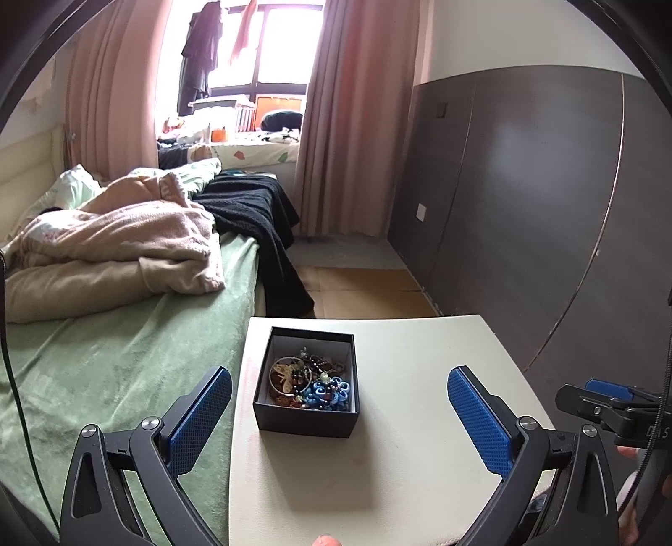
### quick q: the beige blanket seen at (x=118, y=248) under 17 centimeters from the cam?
No

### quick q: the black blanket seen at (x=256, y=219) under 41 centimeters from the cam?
No

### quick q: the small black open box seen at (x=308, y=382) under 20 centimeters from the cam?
No

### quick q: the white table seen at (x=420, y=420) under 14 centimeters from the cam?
No

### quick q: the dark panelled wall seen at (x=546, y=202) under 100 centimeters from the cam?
Yes

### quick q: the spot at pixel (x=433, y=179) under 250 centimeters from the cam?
Yes

